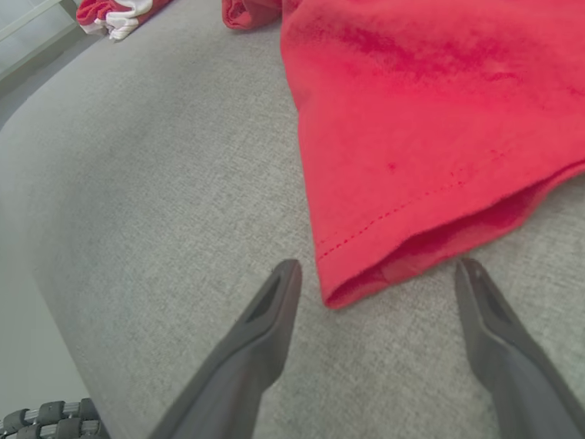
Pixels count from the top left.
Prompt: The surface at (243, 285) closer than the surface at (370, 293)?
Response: no

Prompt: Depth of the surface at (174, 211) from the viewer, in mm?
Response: 176 mm

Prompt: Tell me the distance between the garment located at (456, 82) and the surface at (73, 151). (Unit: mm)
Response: 245 mm

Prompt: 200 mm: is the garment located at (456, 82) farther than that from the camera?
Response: no

